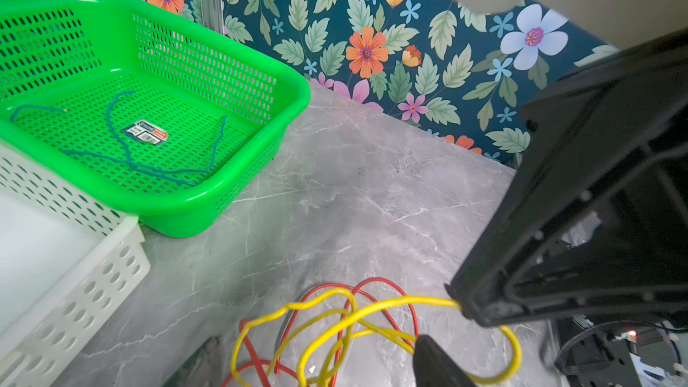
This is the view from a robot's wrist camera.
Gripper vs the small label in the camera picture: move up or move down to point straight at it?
Up.
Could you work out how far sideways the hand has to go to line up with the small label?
Left by 9.9 inches.
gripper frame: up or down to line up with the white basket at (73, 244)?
Down.
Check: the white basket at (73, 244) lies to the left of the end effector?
Yes.
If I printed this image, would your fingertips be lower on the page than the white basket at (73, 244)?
Yes.
